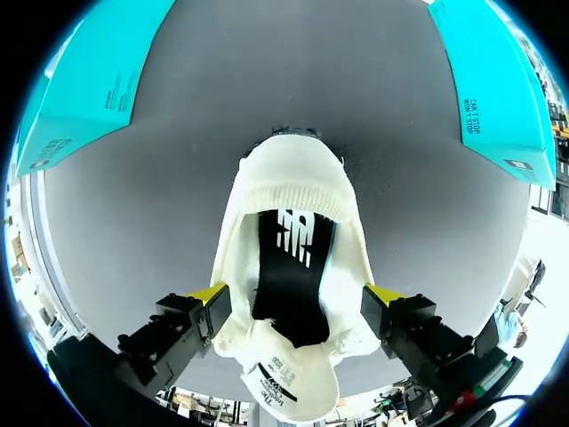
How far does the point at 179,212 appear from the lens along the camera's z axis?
0.548 feet

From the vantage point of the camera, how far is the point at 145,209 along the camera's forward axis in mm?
162

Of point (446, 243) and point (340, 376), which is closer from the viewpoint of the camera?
point (446, 243)

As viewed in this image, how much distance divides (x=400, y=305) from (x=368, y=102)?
0.178 metres

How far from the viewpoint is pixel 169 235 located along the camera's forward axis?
0.567 ft

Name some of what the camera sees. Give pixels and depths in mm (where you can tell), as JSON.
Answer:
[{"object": "black insole", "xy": [292, 276], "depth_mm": 151}, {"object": "tongue", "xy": [290, 382]}, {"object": "shoe", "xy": [293, 181]}]

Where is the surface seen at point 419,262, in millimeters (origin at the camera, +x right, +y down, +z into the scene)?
(167, 60, 212)

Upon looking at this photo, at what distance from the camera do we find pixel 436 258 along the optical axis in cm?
21.5

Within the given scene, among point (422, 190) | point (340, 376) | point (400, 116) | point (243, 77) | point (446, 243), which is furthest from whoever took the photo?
point (340, 376)

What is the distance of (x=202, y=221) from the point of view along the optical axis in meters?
0.172

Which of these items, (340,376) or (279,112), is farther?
(340,376)

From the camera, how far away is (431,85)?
0.145 m

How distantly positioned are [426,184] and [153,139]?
0.312 m

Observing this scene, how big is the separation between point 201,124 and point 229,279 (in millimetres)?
143

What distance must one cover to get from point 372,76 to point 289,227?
0.582ft

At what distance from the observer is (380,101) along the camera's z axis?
5.97 inches

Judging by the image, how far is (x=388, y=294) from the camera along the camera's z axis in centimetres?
8.8

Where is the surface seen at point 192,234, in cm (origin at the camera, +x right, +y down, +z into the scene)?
(-11.0, 1.6, 17.5)
